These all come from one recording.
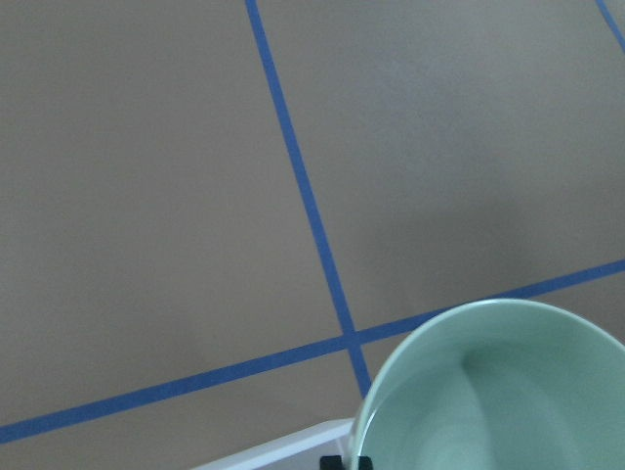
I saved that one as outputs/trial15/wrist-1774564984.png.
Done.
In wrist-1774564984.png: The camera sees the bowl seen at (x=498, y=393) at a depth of 20.9 centimetres.
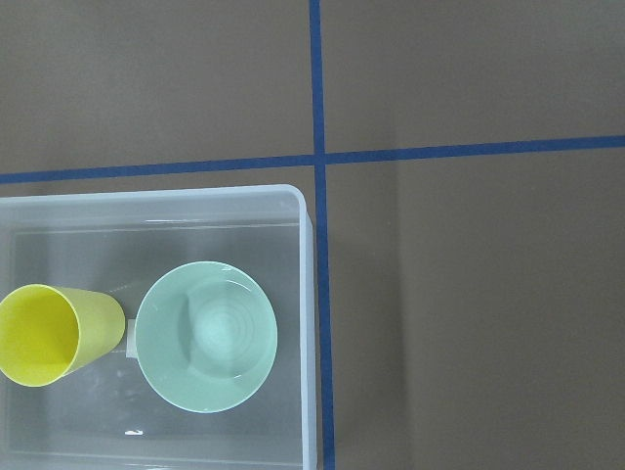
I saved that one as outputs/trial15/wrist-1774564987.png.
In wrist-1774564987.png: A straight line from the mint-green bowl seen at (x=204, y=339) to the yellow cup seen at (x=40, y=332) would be 13.9 centimetres long.
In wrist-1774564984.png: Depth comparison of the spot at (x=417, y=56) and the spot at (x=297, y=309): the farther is the spot at (x=417, y=56).
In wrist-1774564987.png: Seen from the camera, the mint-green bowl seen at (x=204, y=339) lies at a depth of 41.4 centimetres.
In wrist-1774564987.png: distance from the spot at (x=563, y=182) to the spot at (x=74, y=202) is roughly 39.0 centimetres
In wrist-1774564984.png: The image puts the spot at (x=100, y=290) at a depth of 30.6 centimetres.
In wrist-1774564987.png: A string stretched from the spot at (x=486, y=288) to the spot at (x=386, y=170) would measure 13.2 centimetres.
